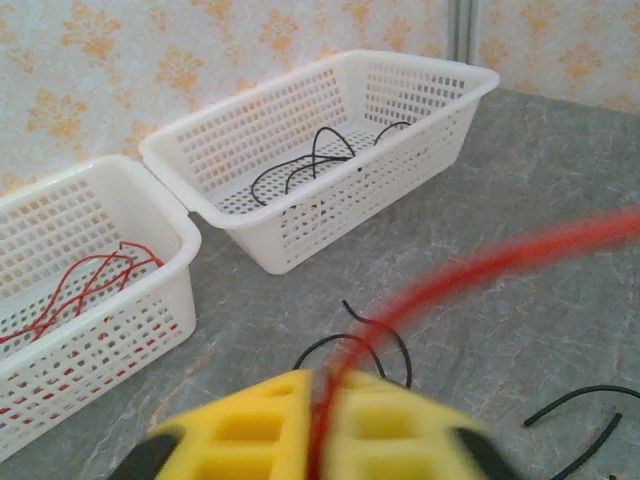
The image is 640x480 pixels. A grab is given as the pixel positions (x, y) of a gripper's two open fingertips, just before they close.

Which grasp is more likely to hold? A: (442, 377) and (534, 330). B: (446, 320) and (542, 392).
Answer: B

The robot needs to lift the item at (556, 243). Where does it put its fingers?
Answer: [[484, 294], [576, 366]]

